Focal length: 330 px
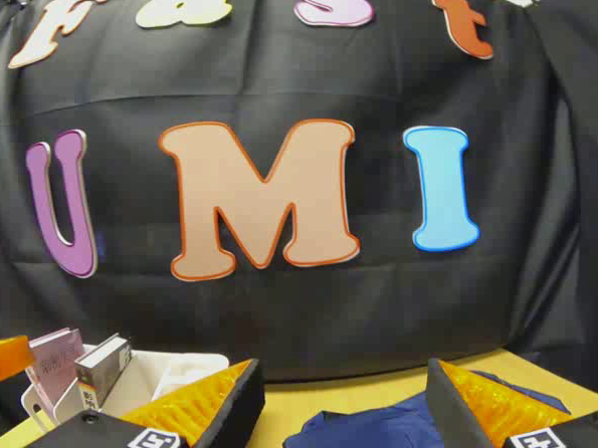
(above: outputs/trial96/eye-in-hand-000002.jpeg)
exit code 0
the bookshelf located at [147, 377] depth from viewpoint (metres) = 0.46
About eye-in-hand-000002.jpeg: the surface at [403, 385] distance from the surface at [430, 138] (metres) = 0.61
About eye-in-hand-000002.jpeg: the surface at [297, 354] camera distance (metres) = 0.62
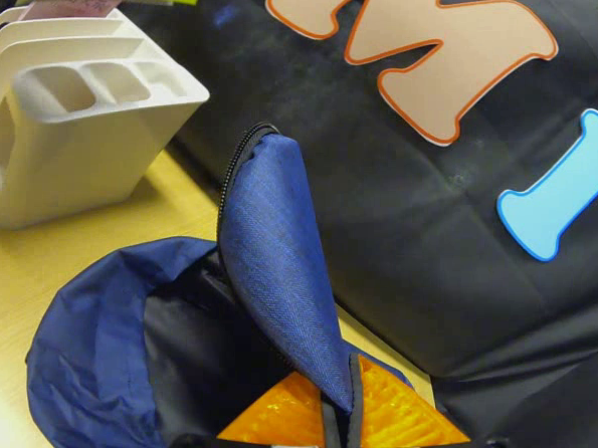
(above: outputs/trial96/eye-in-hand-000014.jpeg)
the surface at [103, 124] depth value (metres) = 0.22
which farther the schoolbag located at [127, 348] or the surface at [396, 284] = surface at [396, 284]
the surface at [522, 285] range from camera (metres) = 0.45
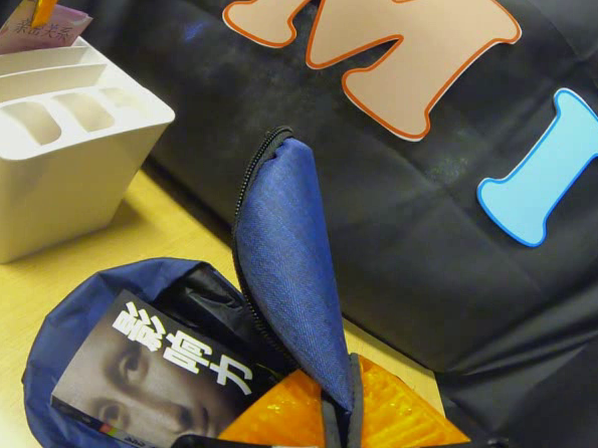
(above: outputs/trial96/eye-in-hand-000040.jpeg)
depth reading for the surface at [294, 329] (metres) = 0.10
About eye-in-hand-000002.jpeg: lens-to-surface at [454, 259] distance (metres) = 0.64
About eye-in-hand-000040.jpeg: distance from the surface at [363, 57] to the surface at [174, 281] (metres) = 0.39
